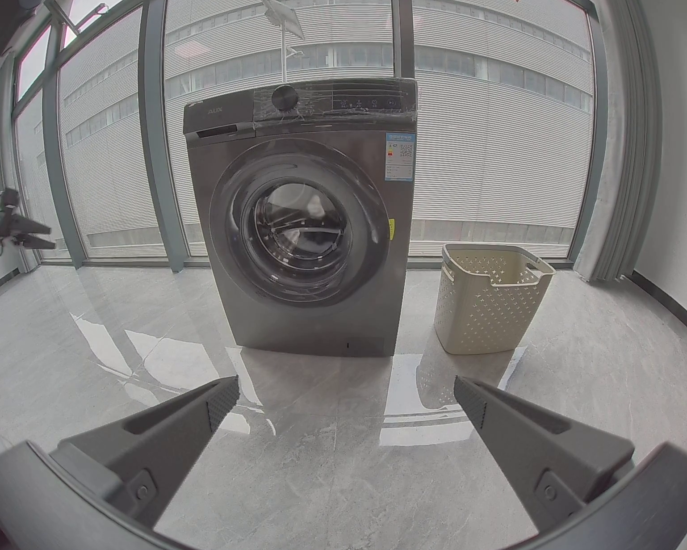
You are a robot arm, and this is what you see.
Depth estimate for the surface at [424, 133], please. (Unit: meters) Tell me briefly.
Somewhere near 1.051 m.

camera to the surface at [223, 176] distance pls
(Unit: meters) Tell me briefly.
Roughly 0.527 m.

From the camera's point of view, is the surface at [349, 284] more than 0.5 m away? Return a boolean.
True

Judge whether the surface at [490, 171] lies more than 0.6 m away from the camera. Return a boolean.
True

